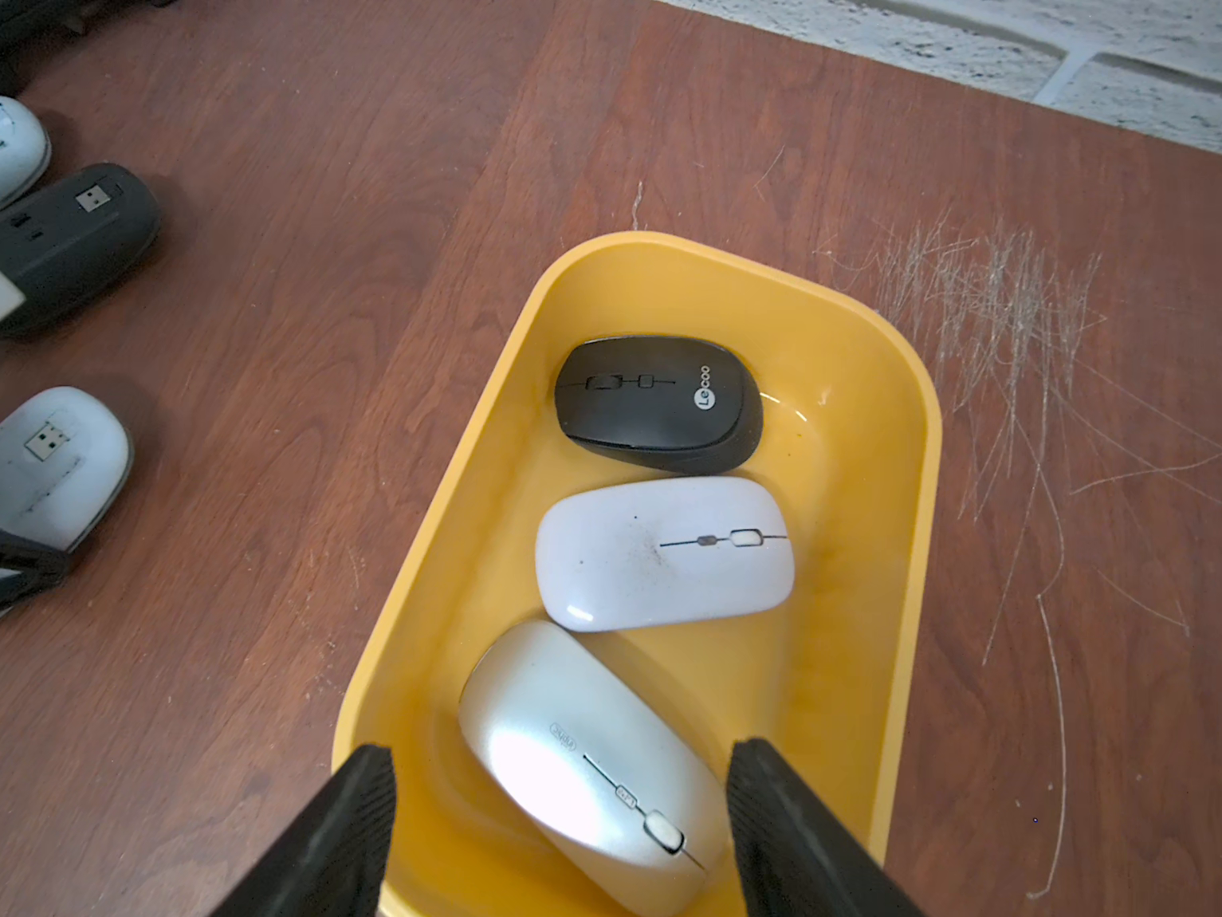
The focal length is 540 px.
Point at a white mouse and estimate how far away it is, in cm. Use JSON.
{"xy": [662, 549], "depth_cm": 22.3}
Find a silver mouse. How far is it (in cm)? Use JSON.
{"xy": [590, 763], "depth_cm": 19.6}
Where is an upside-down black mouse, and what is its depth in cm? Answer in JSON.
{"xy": [65, 239], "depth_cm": 26.6}
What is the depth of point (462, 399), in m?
0.272
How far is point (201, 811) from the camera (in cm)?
21.0
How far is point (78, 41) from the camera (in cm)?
34.2
